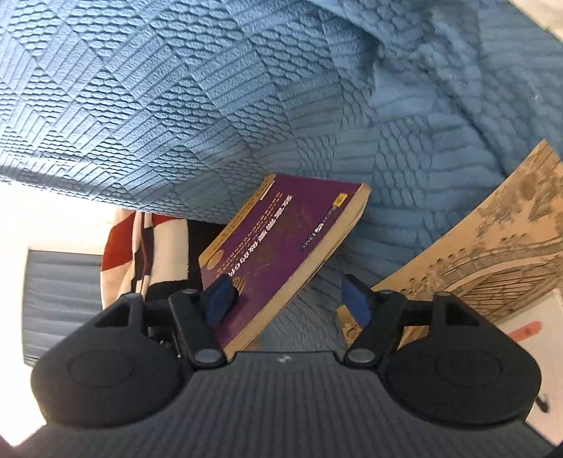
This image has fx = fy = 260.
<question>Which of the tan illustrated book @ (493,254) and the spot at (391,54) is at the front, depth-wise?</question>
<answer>That's the tan illustrated book @ (493,254).</answer>
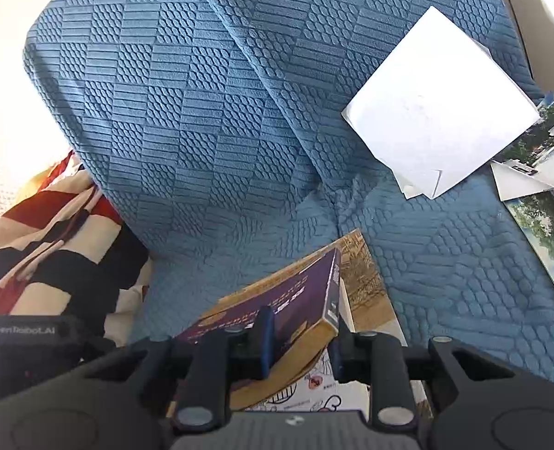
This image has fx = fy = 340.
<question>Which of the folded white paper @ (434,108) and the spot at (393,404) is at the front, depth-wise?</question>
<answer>That's the spot at (393,404).</answer>
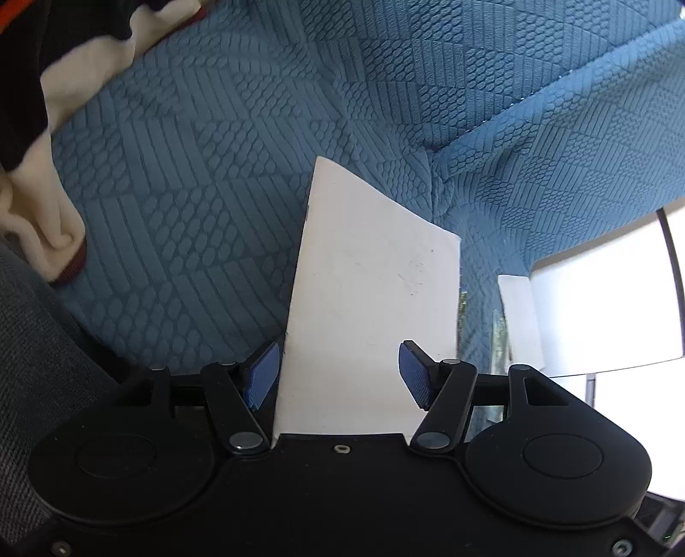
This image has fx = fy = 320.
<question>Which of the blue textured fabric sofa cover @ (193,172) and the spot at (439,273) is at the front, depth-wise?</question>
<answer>That's the blue textured fabric sofa cover @ (193,172).</answer>
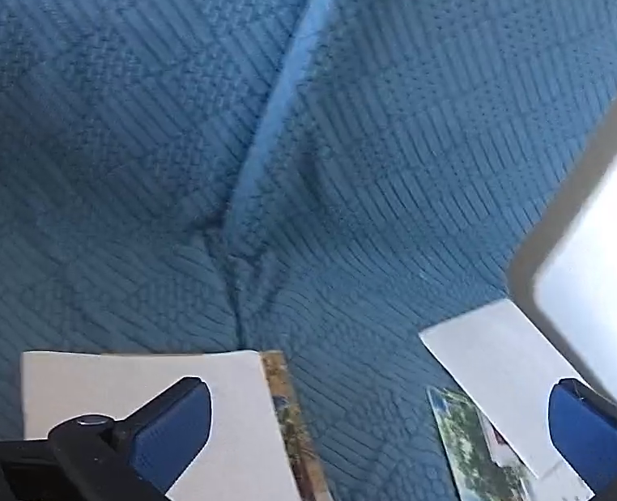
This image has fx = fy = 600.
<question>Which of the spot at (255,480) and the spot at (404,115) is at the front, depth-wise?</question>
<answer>That's the spot at (255,480).</answer>
